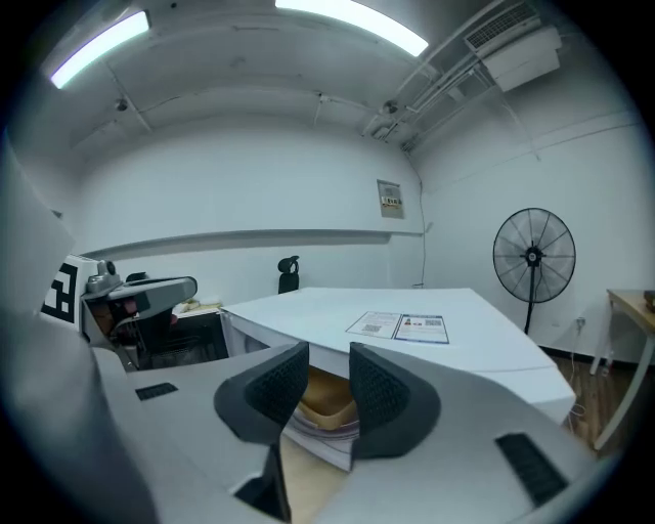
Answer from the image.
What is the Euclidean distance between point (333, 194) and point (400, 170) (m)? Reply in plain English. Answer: 1.42m
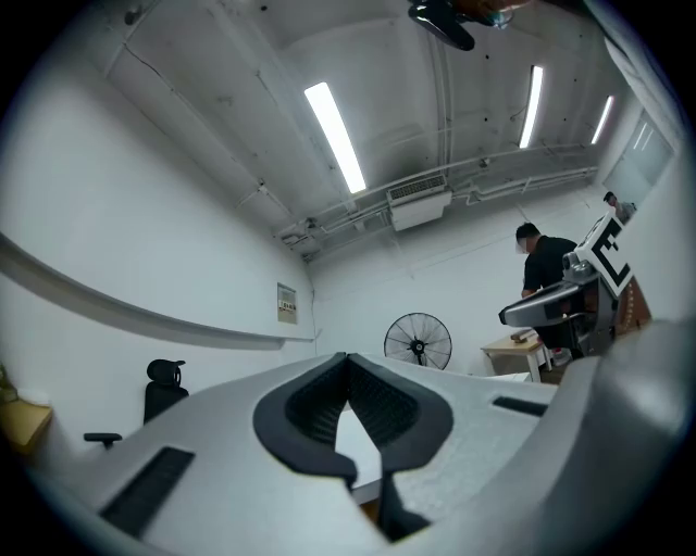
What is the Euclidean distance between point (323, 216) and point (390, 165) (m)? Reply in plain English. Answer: 1.39m
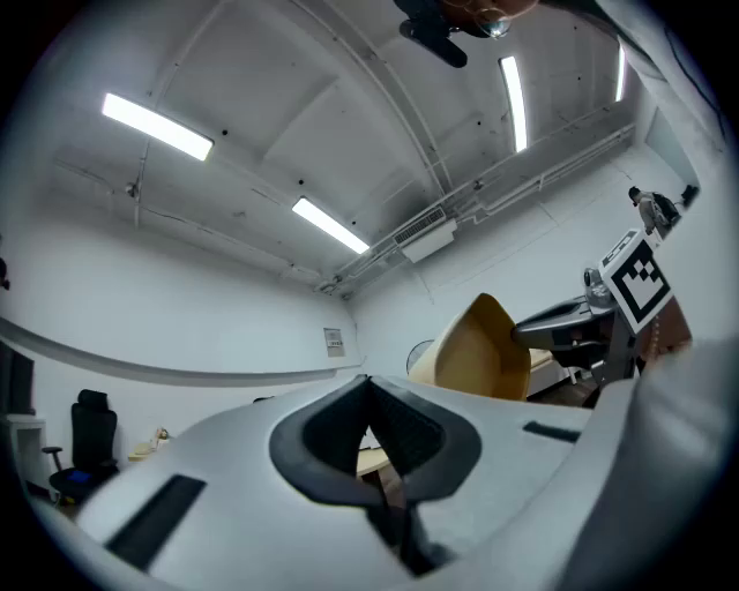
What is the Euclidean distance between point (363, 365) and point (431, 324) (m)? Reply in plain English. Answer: 1.73m
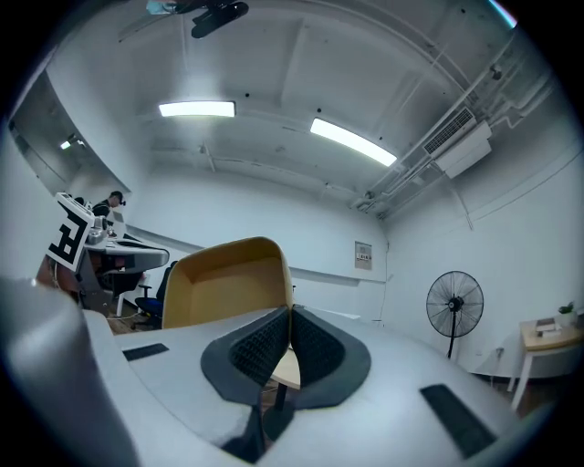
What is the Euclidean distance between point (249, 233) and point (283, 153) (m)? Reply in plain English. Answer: 1.61m
